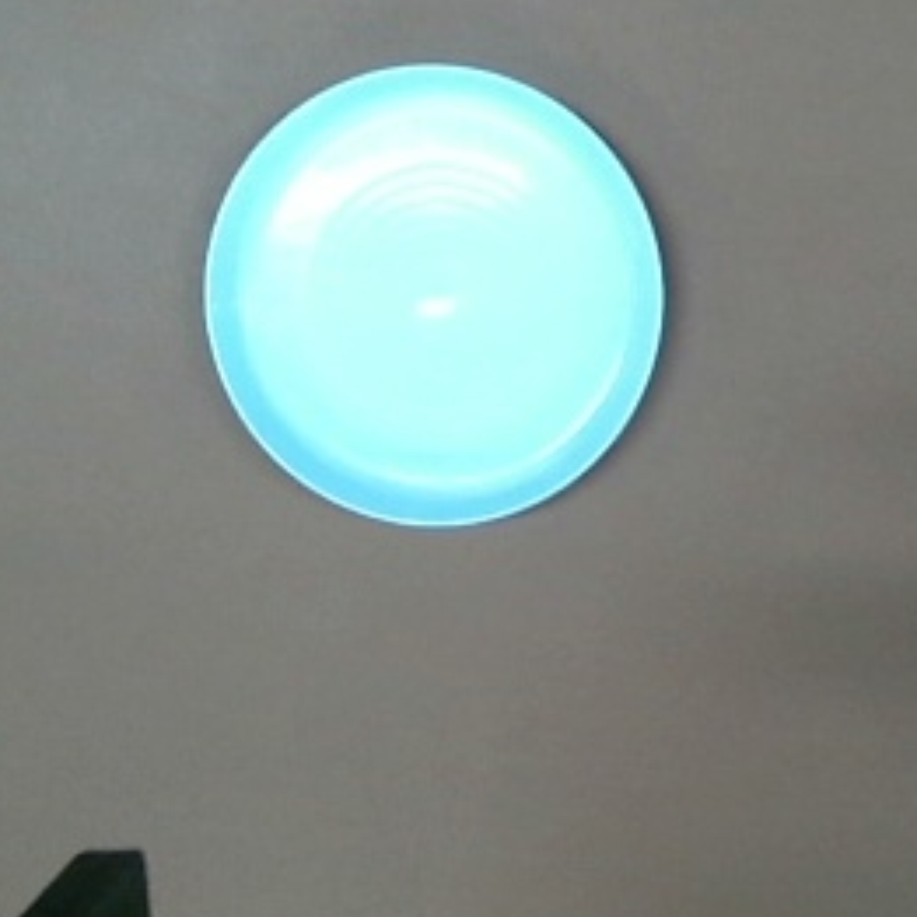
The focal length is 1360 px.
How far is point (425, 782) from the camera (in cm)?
58.8
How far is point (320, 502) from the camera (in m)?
0.575
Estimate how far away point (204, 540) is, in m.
0.578
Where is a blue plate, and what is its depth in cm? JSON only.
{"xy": [432, 281], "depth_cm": 55.6}
